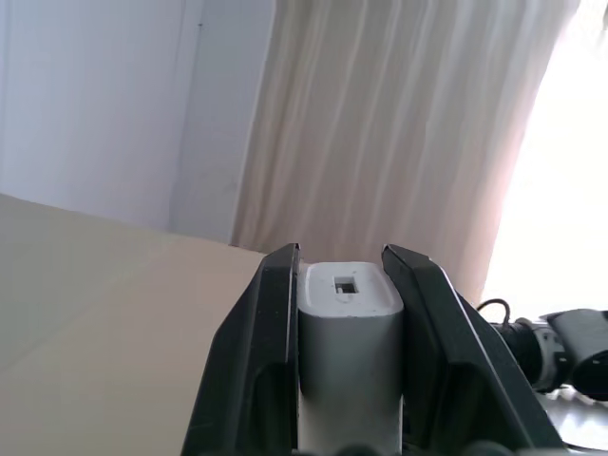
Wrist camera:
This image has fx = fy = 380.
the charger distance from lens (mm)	70
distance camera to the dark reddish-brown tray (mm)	not found
